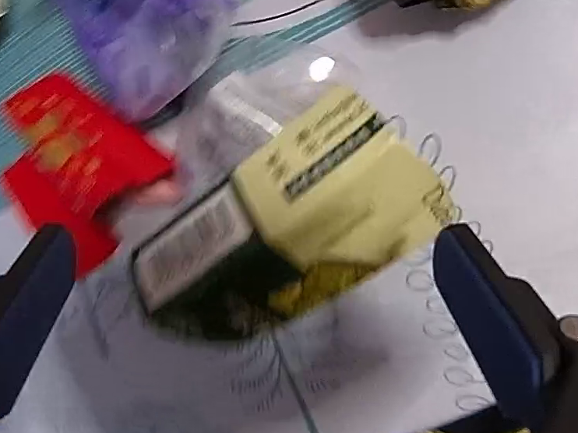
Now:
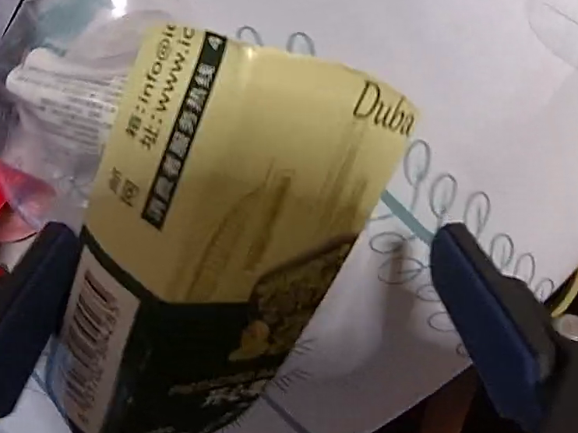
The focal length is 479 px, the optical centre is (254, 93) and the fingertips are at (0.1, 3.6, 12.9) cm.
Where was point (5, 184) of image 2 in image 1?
[159, 163]
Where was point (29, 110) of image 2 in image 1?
[220, 117]
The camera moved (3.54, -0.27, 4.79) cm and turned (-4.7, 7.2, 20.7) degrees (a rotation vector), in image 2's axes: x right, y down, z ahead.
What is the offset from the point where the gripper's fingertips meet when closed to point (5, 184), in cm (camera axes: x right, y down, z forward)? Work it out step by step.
In image 1: (159, 163)
Lens distortion: too large to triangulate
Estimated depth ≈ 15.9 cm
Right of the camera ≈ -9.3 cm
Down from the camera ≈ 3.4 cm
Offset = (right, down, depth) - fingertips = (-9.3, 3.4, 15.9) - (0.1, 3.6, 12.9) = (-9.4, -0.2, 3.0) cm
Between the fingers? no
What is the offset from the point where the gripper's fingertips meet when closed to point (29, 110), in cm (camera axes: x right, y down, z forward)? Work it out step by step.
In image 1: (220, 117)
Lens distortion: too large to triangulate
Estimated depth ≈ 14.2 cm
Right of the camera ≈ -7.2 cm
Down from the camera ≈ 0.6 cm
Offset = (right, down, depth) - fingertips = (-7.2, 0.6, 14.2) - (0.1, 3.6, 12.9) = (-7.3, -3.0, 1.3) cm
Between the fingers? no
